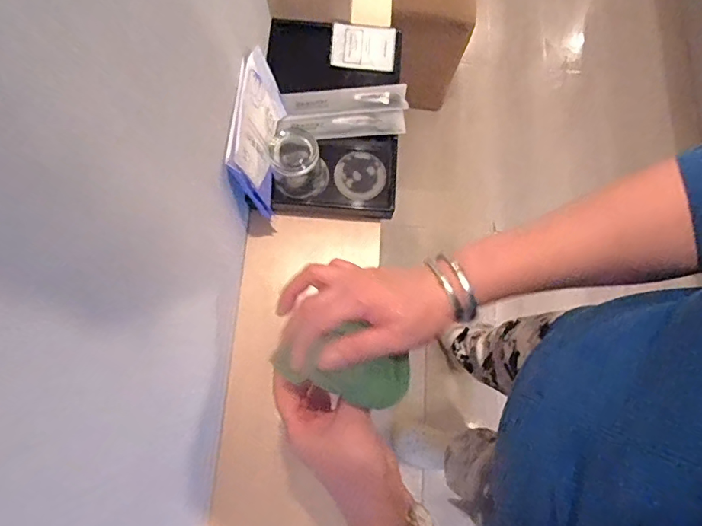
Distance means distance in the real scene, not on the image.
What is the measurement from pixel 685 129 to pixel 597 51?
1.118ft

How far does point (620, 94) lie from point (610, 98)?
2.9 centimetres

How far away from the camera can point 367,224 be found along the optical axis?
68.8cm

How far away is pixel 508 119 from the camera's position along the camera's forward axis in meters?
1.44

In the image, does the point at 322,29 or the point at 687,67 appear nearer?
the point at 322,29

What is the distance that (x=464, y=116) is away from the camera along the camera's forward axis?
1.45 meters

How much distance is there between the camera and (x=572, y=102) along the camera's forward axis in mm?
1403

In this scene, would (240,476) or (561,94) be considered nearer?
(240,476)

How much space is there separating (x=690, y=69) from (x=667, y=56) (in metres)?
0.07

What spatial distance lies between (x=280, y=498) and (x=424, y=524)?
12.63 inches

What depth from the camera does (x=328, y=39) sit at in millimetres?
721

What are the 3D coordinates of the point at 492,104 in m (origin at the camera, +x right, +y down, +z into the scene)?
(0.443, -0.496, 1.441)

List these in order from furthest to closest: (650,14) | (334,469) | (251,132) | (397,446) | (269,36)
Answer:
1. (650,14)
2. (397,446)
3. (269,36)
4. (251,132)
5. (334,469)

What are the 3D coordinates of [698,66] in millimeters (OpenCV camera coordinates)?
(910, -515, 1190)

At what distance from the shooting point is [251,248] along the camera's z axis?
67.4cm

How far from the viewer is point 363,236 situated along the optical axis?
69.1 cm

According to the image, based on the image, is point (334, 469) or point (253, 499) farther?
point (253, 499)

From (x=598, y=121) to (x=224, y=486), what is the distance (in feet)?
4.58

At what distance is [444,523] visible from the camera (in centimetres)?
115.3

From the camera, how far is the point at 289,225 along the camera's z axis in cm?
68.1

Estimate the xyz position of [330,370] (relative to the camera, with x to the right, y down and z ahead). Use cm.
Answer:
(-1.5, 7.6, 33.9)

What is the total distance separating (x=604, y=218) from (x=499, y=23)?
1.30 meters

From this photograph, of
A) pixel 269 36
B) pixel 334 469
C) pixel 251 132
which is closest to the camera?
pixel 334 469
